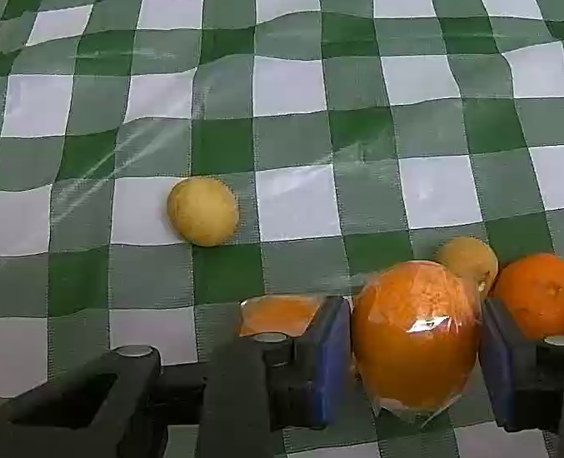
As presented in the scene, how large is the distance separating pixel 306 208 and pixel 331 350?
0.141 m

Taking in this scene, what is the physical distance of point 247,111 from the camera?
27.0 cm

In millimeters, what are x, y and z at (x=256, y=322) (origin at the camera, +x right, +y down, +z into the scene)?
(-9, 30, 201)

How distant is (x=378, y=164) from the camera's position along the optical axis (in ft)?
0.852

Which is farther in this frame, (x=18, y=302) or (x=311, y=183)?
(x=311, y=183)

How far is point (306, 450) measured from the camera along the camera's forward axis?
0.210 m

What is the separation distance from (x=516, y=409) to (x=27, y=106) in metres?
0.250

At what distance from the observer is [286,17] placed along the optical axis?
295mm

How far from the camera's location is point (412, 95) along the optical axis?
0.273 meters

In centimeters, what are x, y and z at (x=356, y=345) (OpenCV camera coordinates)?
(1.7, 2.8, 14.4)

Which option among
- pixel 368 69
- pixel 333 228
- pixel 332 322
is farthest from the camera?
pixel 368 69

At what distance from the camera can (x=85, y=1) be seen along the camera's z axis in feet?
1.006

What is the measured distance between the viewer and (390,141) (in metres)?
0.263

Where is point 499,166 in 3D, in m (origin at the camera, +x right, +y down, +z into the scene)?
(0.095, -0.027, 0.258)

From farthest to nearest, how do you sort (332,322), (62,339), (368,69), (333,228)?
(368,69) > (333,228) > (62,339) > (332,322)

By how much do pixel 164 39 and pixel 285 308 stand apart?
15.7 centimetres

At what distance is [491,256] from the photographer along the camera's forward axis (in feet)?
0.736

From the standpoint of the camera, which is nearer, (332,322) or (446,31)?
(332,322)

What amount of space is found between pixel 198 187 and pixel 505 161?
13.3 cm

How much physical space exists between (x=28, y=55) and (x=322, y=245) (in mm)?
173

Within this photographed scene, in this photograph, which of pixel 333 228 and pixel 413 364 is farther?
pixel 333 228

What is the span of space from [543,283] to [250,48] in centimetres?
17.0

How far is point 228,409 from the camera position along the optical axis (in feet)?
0.273
